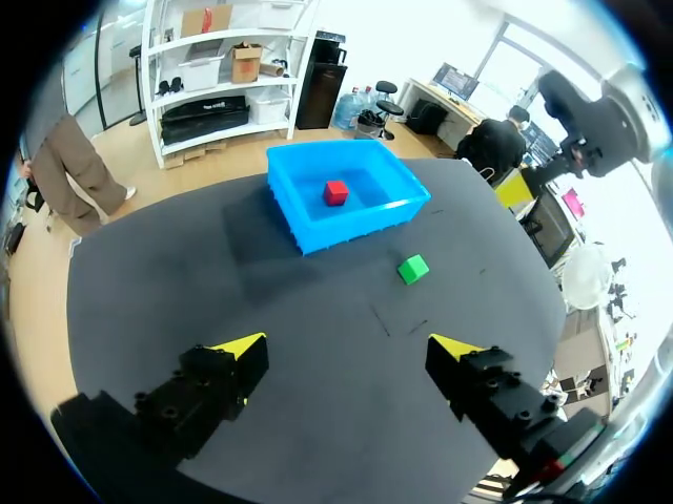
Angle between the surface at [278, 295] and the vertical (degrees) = 90
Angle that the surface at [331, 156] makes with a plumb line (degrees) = 5
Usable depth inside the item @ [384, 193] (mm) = 68
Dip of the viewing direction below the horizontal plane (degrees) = 55
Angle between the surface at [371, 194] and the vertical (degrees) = 89
